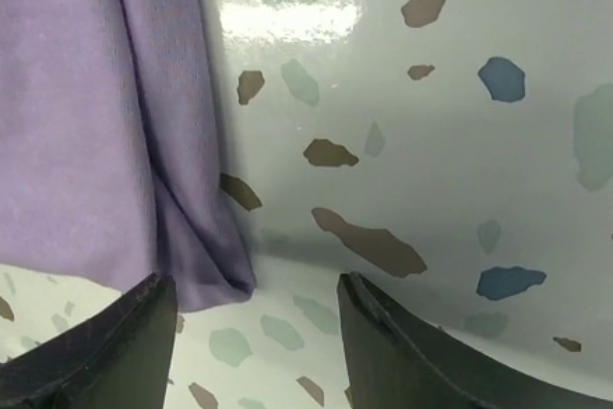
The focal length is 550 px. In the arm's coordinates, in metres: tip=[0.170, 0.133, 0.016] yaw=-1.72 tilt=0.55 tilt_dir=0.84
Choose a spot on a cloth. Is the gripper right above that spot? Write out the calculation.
Cloth: pixel (9, 95)
Going straight down, the gripper lands at: (275, 257)
Offset right in the image ≈ -0.083 m
Offset up in the image ≈ 0.037 m
Image right, in the arm's axes = (cos(yaw), sin(yaw)) = (cos(-1.72), sin(-1.72)) = (-0.149, -0.989)
Image up, in the arm's axes = (-sin(yaw), cos(yaw)) = (0.989, -0.149)
Move = offset right × image right + offset up × image up = -0.083 × (-0.149, -0.989) + 0.037 × (0.989, -0.149) = (0.049, 0.077) m
Target = tip + move = (0.170, 0.133) + (0.049, 0.077) = (0.219, 0.210) m
Distance to move = √(0.049² + 0.077²) = 0.091 m
Lined up (within 0.02 m)? 0.091 ≥ 0.02, so no
